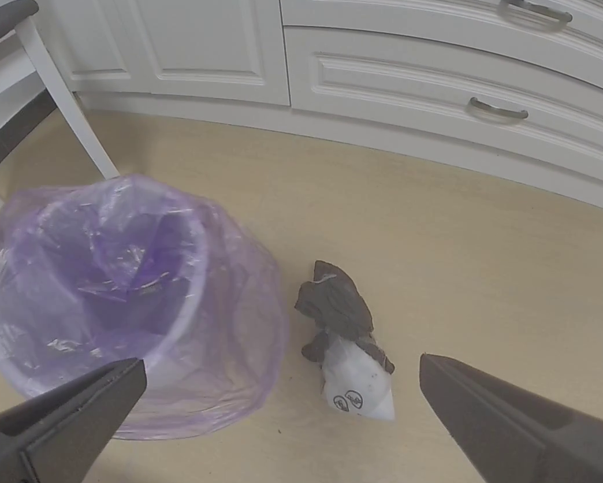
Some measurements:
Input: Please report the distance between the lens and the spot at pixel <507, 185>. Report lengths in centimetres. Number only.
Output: 56.5
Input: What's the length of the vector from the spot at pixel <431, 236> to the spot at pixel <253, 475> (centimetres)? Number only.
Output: 46.1
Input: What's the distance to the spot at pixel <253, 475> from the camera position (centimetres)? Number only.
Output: 32.9
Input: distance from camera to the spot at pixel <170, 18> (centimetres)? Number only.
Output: 47.8
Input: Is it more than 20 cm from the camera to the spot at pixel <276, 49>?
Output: Yep.
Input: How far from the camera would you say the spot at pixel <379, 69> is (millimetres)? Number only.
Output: 471
